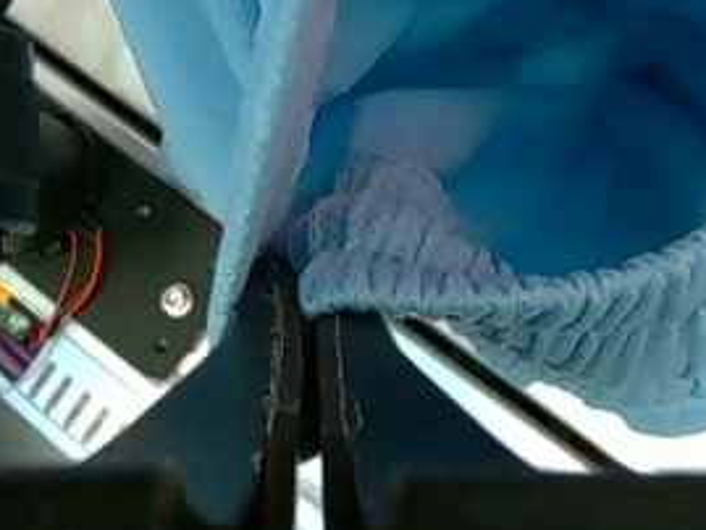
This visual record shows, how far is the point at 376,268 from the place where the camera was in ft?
0.409

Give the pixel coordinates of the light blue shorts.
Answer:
(523, 43)

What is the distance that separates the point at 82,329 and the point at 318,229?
1.105ft

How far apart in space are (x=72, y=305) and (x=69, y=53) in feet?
0.379

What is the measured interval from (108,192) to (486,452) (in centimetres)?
38.2

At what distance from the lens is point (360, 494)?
0.073m

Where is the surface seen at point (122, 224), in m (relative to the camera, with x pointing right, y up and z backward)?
(-0.100, 0.018, -0.445)

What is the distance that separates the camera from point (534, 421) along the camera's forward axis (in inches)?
16.40

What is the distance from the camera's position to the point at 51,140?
42.7 centimetres

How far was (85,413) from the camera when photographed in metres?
0.445

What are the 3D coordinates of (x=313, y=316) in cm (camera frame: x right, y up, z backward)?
(-0.5, -0.6, -12.4)

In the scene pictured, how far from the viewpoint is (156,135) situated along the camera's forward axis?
45.2 cm

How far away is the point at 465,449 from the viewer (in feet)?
0.280

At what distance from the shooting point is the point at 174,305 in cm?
43.8

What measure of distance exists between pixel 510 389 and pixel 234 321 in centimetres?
31.0
